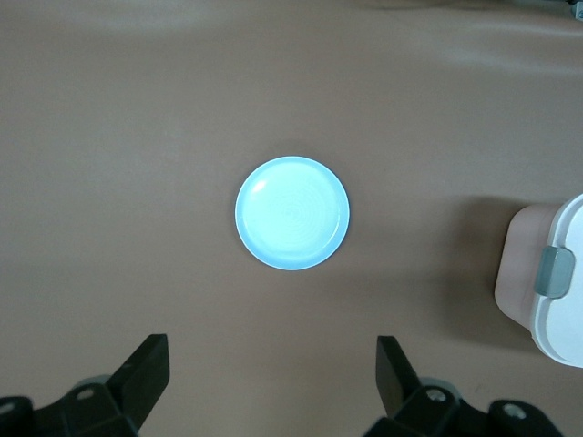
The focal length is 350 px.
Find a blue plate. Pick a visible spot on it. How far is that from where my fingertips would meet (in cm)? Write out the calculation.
Where the fingertips would meet: at (272, 355), depth ≈ 16.4 cm
Blue plate: at (292, 211), depth ≈ 59.0 cm
Forward = object depth - fingertip depth = 59.0 - 16.4 = 42.6 cm
Right of the fingertips ≈ 0.8 cm
Down from the fingertips ≈ -8.0 cm
Total distance = sqrt(forward^2 + right^2 + down^2) = sqrt(42.6^2 + 0.8^2 + (-8.0)^2) = 43.4 cm
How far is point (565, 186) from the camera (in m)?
0.602
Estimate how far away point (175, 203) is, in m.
0.590
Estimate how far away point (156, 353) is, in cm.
13.8
